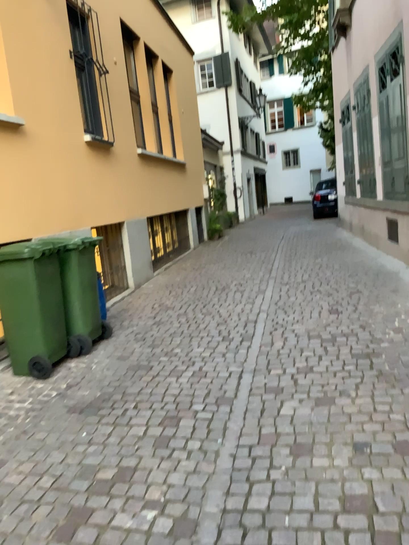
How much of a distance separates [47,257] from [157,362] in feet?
3.99

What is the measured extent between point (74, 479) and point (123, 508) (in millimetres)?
370

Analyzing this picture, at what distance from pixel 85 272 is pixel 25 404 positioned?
1.34 metres

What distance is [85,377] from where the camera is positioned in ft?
11.5

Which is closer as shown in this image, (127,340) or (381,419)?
(381,419)

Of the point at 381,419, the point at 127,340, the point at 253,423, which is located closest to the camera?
the point at 381,419

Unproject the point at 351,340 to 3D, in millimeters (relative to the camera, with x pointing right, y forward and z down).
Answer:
(1203, 3697, 603)

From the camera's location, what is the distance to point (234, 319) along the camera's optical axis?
4750 mm

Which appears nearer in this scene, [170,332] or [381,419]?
[381,419]

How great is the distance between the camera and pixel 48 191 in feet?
14.9

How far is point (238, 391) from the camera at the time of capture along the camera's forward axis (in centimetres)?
306

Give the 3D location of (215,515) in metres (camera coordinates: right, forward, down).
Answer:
(0.05, 1.93, 1.06)

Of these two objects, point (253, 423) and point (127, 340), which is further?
point (127, 340)

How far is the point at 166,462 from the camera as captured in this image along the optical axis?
234 centimetres

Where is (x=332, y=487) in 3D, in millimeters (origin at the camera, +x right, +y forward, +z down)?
(561, 1981, 963)

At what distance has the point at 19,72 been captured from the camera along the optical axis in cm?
431

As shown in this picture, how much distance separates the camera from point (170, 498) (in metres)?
2.06

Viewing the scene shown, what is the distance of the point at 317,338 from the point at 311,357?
436mm

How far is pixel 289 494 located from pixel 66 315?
2.50m

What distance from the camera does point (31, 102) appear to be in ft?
14.7

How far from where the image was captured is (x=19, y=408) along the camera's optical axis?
303 centimetres

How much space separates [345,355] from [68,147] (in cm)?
357

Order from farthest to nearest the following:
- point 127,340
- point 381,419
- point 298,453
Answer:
point 127,340
point 381,419
point 298,453
